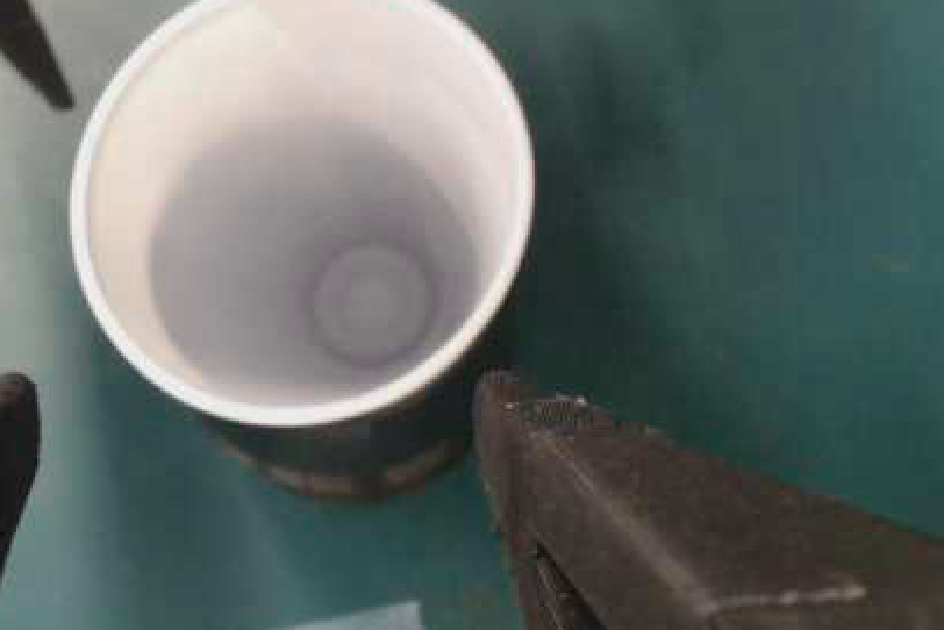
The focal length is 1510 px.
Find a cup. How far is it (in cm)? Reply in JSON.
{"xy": [312, 208], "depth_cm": 31.5}
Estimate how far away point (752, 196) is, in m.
0.340
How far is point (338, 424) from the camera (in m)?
0.250
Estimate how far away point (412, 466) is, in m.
0.311
